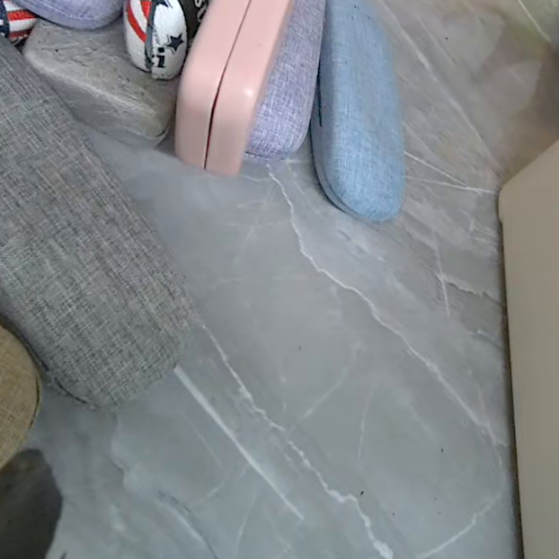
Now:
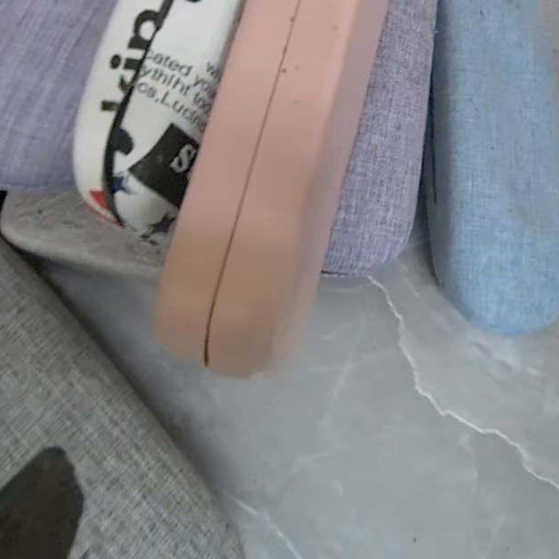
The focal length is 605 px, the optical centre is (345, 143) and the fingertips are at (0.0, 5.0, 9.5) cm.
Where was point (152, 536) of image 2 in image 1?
[137, 260]
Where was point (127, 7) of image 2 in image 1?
out of view
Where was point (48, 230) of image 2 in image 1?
[62, 63]
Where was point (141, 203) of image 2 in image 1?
[172, 17]
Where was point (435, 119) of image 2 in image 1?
[322, 71]
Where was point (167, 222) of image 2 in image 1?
[182, 38]
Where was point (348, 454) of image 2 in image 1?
[252, 283]
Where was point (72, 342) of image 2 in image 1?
[81, 131]
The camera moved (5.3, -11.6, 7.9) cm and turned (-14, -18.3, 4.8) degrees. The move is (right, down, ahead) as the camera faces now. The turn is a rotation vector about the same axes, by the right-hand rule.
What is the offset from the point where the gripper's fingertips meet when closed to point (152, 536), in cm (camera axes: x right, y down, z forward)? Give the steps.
Same point in image 1: (137, 260)
Lens distortion: small
Corrected for the turn = (137, 260) rotated by (14, 18.3, -4.8) degrees = (344, 115)
Parallax in y = 115 − 536 = -421 px
Pixels from centre = 115 − 143 = -28 px
Depth = (focal length × move down − pixels from centre × move ahead) ÷ parallax = (605 × (-11.6) − (-28) × 7.9) ÷ (-421) = (-7018 − (-221.2)) ÷ (-421) = -6796.8 ÷ (-421) = 16.1 cm
Right of the camera ≈ -5.2 cm
Down from the camera ≈ 9.7 cm
Offset = (right, down, depth) − fingertips = (-5.2, 9.7, 16.1) − (0.0, 5.0, 9.5) = (-5.2, 4.7, 6.6) cm
Would closing now pinch that exact spot? no
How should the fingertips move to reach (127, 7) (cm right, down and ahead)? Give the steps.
Same point in image 1: out of view, so can't triangulate
Estimated depth ≈ 15.5 cm
Right of the camera ≈ -5.6 cm
Down from the camera ≈ -3.3 cm
Offset = (right, down, depth) − fingertips = (-5.6, -3.3, 15.5) − (0.0, 5.0, 9.5) = (-5.6, -8.3, 6.0) cm
Would closing now pinch that exact spot? no
